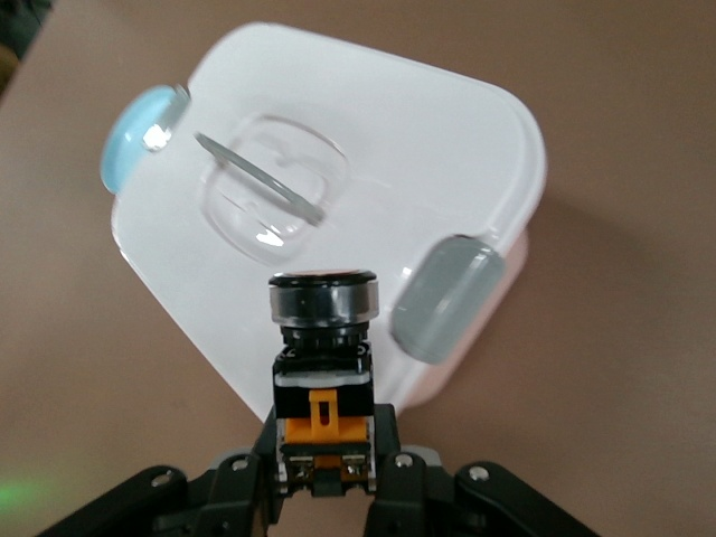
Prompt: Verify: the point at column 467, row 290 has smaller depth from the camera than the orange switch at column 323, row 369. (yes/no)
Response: no

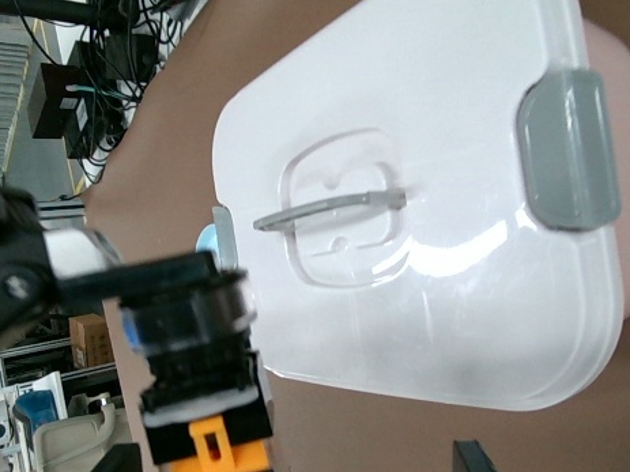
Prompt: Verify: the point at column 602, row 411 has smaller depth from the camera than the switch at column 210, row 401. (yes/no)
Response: no

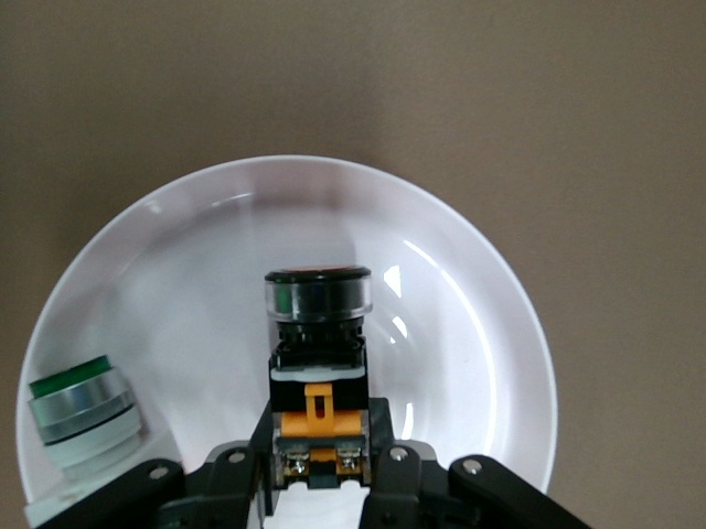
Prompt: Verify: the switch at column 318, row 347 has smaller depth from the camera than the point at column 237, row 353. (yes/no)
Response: yes

